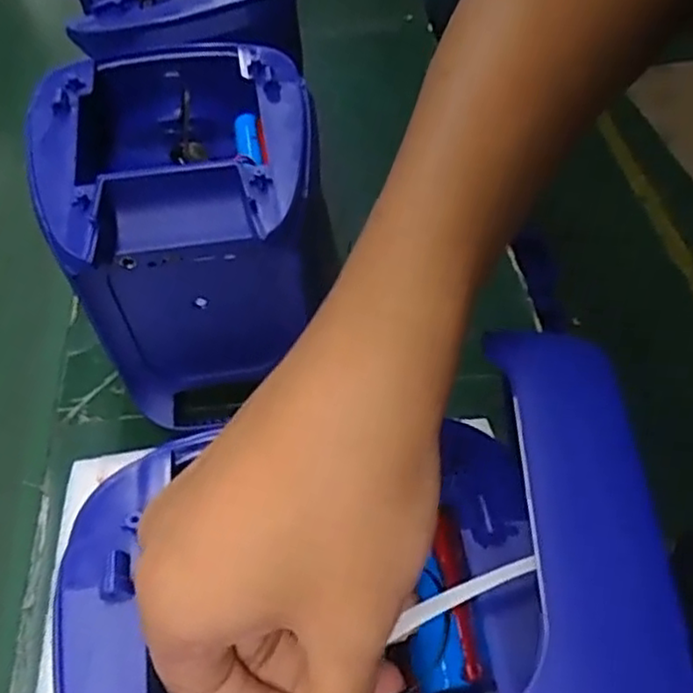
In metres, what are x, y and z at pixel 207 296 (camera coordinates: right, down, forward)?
(-0.088, -0.032, 0.439)

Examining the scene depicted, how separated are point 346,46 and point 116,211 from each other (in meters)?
0.548

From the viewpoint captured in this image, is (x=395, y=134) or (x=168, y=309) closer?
(x=168, y=309)

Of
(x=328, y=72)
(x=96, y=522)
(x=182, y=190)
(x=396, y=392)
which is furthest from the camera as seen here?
(x=328, y=72)

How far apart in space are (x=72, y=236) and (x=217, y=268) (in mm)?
85

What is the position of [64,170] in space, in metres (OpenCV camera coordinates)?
(-0.159, -0.099, 0.390)

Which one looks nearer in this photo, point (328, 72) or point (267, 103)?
point (267, 103)

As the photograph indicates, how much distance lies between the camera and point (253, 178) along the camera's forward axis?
0.385m

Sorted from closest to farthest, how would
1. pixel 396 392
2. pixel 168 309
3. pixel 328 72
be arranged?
pixel 396 392 → pixel 168 309 → pixel 328 72

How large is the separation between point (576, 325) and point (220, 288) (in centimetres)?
118.1

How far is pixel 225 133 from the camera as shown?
48.3cm

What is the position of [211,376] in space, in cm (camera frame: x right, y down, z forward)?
(-9.9, 2.2, 50.6)

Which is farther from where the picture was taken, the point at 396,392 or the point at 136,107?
the point at 136,107

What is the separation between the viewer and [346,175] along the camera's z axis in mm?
827

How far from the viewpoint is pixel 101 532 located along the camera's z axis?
0.238m

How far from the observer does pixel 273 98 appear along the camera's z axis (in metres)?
0.429

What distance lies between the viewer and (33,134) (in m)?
0.406

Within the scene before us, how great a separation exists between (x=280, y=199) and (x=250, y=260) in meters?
0.047

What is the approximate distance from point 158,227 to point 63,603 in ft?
0.741

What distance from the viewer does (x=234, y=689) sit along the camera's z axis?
0.225m

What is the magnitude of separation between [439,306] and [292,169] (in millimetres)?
224

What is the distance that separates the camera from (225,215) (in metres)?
0.394

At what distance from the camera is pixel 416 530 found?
19.6cm
